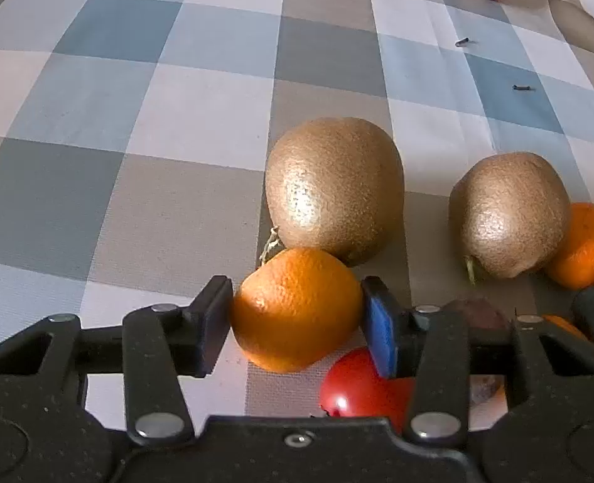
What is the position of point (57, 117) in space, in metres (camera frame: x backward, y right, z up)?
(-0.200, -0.116, 0.057)

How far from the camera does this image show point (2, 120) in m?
0.19

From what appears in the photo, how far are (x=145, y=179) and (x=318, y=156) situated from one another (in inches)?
3.12

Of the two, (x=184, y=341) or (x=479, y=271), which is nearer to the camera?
(x=184, y=341)

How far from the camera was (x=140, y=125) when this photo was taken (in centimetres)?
20.6

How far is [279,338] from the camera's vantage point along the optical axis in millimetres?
128

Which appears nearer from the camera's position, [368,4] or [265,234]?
[265,234]

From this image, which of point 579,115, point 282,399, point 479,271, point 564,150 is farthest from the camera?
point 579,115

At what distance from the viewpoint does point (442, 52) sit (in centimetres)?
28.2

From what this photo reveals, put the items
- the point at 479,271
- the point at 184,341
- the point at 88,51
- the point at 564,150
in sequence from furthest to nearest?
the point at 564,150 → the point at 88,51 → the point at 479,271 → the point at 184,341

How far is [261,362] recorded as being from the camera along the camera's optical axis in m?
0.14

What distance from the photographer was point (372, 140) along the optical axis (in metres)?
0.17

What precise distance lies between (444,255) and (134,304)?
0.430ft

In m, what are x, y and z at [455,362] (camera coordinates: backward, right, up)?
(-0.079, 0.028, -0.022)

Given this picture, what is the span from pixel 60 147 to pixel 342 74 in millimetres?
155

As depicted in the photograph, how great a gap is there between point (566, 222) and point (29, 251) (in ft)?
0.70

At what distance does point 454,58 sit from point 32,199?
0.864 feet

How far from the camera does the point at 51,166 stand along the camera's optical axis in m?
0.19

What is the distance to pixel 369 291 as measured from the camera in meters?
0.13

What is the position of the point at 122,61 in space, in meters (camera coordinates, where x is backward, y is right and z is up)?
(-0.225, -0.095, 0.094)

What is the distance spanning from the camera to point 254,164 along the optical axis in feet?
0.68

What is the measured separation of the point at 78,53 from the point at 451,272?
0.731 ft

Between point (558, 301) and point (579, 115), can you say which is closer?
point (558, 301)
